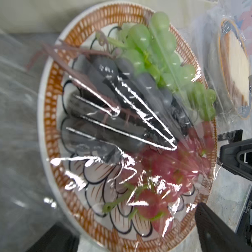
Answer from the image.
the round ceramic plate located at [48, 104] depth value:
7.3 cm
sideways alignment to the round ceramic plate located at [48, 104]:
Left: 4.8 cm
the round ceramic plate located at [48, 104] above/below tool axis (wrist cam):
Up: 6.5 cm
